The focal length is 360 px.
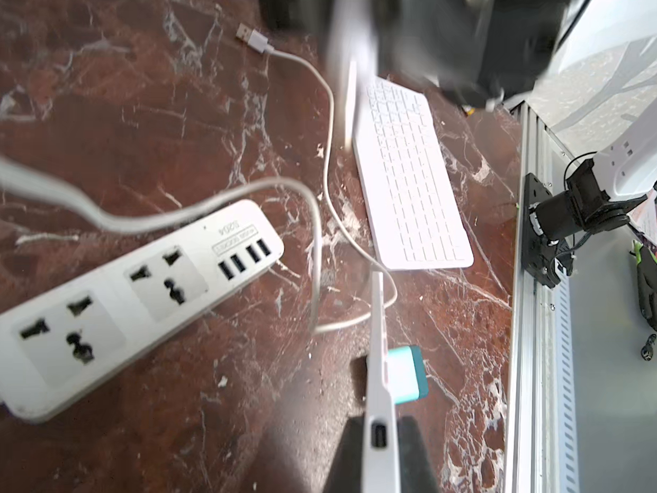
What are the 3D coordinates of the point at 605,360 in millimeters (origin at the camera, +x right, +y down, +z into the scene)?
(443, 172, 511)

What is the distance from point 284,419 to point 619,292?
0.703 m

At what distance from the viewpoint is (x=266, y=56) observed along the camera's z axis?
37.8 cm

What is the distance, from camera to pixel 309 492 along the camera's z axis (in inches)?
10.08

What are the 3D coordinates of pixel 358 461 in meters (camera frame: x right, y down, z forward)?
(0.007, 0.043, 0.078)

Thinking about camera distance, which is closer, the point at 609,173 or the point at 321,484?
the point at 321,484

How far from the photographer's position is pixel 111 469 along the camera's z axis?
217 mm

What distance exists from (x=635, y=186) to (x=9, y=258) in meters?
0.564

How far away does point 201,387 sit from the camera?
0.818ft

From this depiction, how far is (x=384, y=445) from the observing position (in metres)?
0.074

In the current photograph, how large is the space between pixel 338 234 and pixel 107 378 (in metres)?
0.198

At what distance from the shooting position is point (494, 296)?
0.430m

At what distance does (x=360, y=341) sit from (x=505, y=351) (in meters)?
0.209

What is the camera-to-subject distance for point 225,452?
0.797 feet

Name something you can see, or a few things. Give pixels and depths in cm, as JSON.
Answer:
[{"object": "small charging port", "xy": [379, 435], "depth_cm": 7.7}]

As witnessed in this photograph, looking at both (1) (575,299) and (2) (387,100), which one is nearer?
(2) (387,100)

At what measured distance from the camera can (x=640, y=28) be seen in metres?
0.190
